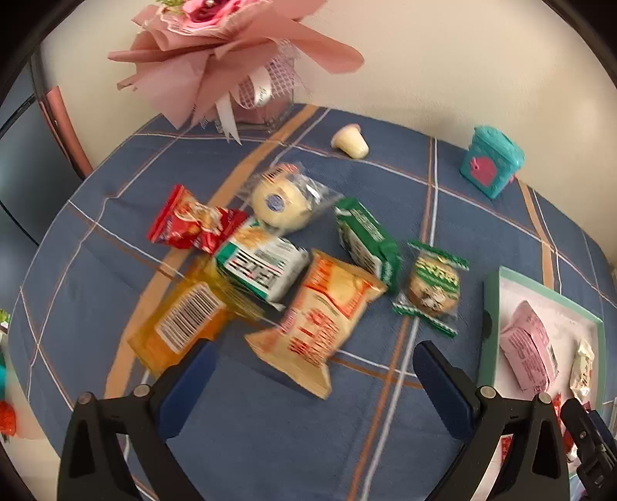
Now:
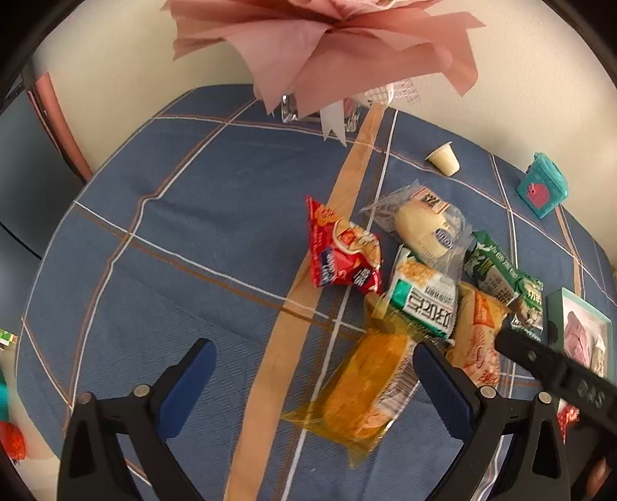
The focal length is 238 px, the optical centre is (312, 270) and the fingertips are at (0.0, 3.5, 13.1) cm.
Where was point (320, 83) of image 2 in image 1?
[208, 96]
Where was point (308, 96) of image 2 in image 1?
[199, 110]
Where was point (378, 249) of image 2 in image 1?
[209, 216]
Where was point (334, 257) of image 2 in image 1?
[172, 222]
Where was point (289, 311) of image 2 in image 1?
[161, 271]
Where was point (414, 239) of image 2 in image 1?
[255, 208]
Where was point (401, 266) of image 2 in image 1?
[238, 231]
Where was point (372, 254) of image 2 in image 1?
[203, 220]
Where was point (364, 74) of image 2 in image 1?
[235, 80]
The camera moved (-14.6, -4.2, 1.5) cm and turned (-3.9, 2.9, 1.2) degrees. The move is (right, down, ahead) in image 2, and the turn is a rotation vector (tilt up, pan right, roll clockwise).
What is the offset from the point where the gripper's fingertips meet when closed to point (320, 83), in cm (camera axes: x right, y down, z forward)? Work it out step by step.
Match in image 1: (208, 96)
Lens distortion: too large to triangulate
Depth ≈ 16.8 cm
Right of the camera ≈ 0.7 cm
Down from the camera ≈ -17.3 cm
From the fingertips = (right, down, depth) - fingertips = (0.7, -17.3, 16.8) - (0.0, 3.5, 13.1) = (0.7, -20.8, 3.7) cm
If I closed now, would that point be between the fingertips? no
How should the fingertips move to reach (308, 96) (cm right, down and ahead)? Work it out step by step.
Match in image 1: (199, 110)
Lens distortion: too large to triangulate
Depth ≈ 17.6 cm
Right of the camera ≈ -0.4 cm
Down from the camera ≈ -16.1 cm
From the fingertips = (right, down, depth) - fingertips = (-0.4, -16.1, 17.6) - (0.0, 3.5, 13.1) = (-0.4, -19.6, 4.5) cm
If I closed now, would that point be between the fingertips? no
